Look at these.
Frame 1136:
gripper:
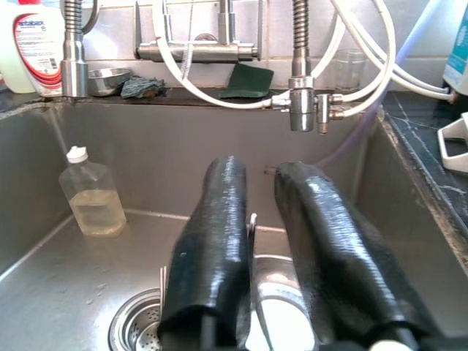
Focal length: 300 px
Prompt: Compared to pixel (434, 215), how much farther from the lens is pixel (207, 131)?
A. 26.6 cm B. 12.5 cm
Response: A. 26.6 cm

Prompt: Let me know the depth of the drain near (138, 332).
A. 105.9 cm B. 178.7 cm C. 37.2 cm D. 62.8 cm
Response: C. 37.2 cm

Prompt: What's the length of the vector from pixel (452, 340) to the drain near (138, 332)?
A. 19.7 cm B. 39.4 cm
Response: B. 39.4 cm

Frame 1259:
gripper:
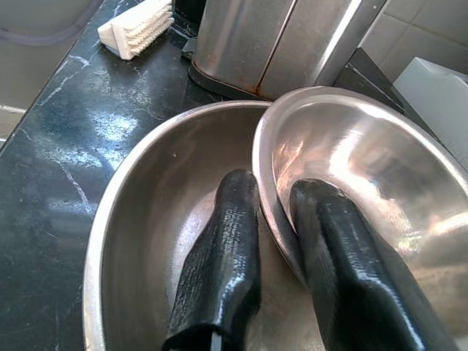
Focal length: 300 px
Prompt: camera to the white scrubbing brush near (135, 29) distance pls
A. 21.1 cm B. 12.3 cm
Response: A. 21.1 cm

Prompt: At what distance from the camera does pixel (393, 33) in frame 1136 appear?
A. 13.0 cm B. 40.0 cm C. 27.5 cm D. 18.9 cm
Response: C. 27.5 cm

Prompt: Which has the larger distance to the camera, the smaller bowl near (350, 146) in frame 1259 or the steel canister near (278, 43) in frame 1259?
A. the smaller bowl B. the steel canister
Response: B. the steel canister

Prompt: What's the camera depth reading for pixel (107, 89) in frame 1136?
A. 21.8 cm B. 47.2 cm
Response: B. 47.2 cm

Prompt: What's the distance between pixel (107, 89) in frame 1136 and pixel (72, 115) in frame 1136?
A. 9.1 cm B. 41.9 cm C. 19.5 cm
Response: A. 9.1 cm

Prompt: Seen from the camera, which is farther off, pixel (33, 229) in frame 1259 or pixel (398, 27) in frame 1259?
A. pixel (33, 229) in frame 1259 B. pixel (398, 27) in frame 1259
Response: B. pixel (398, 27) in frame 1259

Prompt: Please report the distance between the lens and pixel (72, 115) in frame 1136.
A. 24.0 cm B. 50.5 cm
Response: B. 50.5 cm

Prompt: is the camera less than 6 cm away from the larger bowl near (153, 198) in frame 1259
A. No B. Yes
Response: A. No

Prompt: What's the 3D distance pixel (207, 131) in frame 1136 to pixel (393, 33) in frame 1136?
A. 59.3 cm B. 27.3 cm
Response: B. 27.3 cm

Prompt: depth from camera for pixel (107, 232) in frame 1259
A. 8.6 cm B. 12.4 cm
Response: A. 8.6 cm

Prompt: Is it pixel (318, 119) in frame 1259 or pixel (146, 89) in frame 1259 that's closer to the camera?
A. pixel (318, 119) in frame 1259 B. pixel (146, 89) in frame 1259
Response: A. pixel (318, 119) in frame 1259

